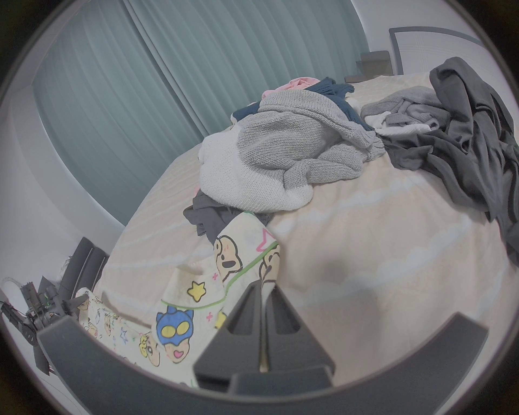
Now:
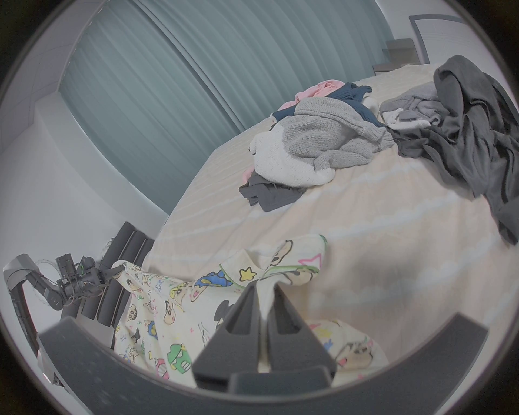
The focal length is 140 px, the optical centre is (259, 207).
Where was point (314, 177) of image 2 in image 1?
[284, 199]
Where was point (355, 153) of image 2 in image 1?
[340, 163]
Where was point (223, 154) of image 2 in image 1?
[182, 163]
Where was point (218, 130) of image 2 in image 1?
[181, 137]
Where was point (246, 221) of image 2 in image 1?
[191, 259]
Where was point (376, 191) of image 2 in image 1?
[376, 220]
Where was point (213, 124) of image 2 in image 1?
[176, 130]
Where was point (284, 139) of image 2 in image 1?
[240, 141]
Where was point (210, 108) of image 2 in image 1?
[174, 112]
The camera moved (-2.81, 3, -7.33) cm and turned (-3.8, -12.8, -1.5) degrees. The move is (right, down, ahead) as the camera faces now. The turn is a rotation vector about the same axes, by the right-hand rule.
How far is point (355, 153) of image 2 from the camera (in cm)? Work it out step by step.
Same point in image 1: (340, 163)
Lens distortion: too large to triangulate
Estimated depth ~ 19.5 cm
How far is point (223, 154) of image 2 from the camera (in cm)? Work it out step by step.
Same point in image 1: (182, 163)
Lens distortion: too large to triangulate
Estimated depth ~ 80.7 cm
